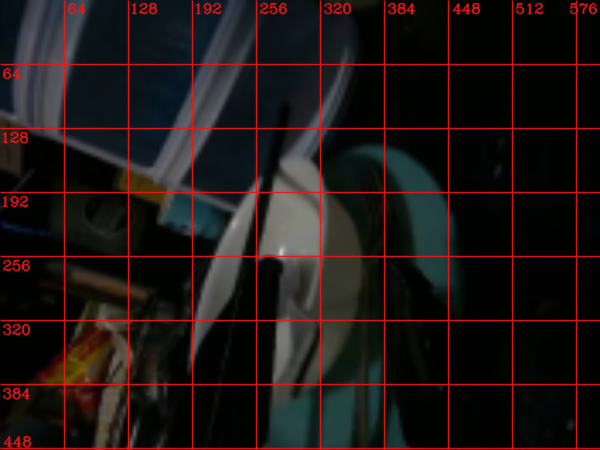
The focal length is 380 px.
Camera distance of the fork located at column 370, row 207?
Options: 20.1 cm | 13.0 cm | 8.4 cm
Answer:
20.1 cm
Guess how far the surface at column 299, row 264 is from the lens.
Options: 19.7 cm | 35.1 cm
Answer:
19.7 cm
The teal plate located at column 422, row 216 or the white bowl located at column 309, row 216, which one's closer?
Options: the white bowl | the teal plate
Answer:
the teal plate
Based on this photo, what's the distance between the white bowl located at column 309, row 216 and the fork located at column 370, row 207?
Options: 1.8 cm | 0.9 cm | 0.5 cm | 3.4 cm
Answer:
3.4 cm
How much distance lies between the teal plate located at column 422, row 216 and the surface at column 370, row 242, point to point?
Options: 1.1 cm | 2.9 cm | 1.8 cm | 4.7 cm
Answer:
2.9 cm
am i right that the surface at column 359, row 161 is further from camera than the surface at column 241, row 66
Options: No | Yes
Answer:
No
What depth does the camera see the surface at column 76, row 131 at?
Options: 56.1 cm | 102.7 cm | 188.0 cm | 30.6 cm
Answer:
30.6 cm
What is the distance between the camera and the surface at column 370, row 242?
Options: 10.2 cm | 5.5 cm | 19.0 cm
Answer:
19.0 cm
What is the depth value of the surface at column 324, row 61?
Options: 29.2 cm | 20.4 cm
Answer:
29.2 cm
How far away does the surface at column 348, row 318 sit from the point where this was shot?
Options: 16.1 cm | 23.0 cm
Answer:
16.1 cm
